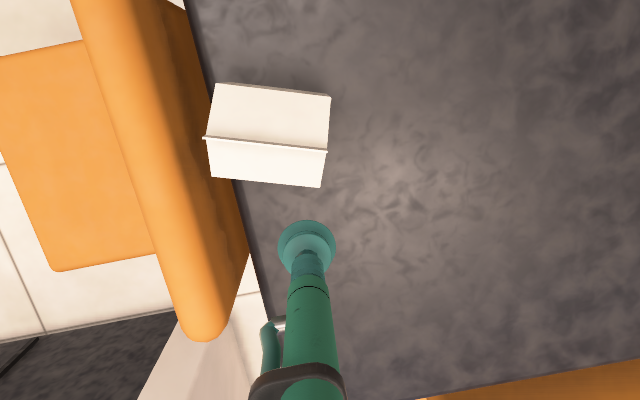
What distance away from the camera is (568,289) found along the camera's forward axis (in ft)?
1.967

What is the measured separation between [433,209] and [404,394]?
308 mm

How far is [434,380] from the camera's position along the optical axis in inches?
25.13

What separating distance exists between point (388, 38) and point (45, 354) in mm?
1438

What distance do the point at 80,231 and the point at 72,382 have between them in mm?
570

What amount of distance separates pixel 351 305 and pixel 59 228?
63.7 cm

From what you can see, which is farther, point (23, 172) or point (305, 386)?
point (23, 172)

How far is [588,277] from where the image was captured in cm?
59.5

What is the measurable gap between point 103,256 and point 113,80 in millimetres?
566

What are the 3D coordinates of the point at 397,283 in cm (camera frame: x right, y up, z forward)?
(11.2, -12.0, 58.7)

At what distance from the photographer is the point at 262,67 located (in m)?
0.496

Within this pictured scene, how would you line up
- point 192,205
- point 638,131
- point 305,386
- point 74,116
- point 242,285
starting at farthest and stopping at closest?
point 242,285
point 74,116
point 638,131
point 192,205
point 305,386

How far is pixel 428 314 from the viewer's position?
1.980ft

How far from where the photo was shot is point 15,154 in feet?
2.597

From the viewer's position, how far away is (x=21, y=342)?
141.4 cm

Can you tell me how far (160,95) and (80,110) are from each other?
43.8cm

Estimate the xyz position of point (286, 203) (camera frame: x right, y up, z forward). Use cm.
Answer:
(-4.5, -0.5, 54.7)

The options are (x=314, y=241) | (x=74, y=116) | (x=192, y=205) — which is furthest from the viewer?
(x=74, y=116)

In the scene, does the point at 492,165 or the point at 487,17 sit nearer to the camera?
the point at 487,17

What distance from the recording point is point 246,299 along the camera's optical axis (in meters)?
1.437

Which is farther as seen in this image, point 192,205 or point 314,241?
point 192,205

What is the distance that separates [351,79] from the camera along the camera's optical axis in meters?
0.503

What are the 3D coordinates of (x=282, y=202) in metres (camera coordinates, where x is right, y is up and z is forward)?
(-0.050, -0.003, 0.546)
